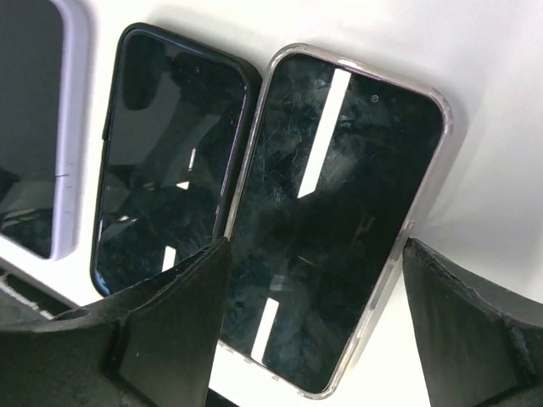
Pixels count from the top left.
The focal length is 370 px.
1. Exercise: find the lateral displacement from the fingertips to the dark phone seen at (18, 27). [inches]
5.9 left
2. What is the projected distance from the fingertips to the dark phone seen at (18, 27) along the approach direction (inches)? Digits only.
4.1
